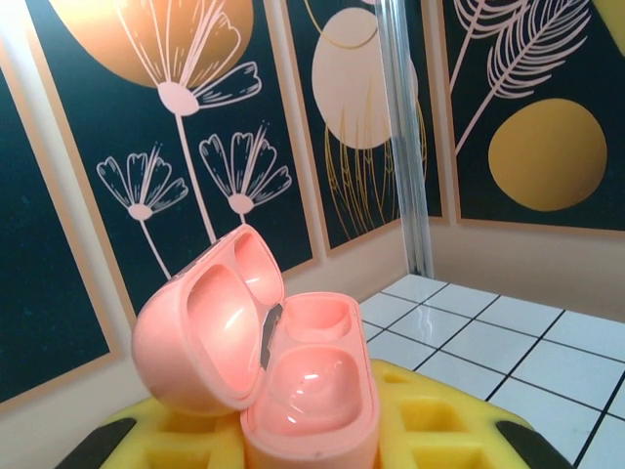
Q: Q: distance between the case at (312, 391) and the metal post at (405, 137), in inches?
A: The distance is about 30.5 in.
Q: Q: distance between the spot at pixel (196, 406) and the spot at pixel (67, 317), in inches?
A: The distance is about 19.5 in.
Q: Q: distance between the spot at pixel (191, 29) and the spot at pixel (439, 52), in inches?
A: The distance is about 17.2 in.
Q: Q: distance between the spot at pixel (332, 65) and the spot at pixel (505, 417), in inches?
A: The distance is about 27.5 in.
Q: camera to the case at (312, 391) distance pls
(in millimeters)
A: 70 mm or so.
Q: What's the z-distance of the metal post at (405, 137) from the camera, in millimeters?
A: Estimated at 784 mm.
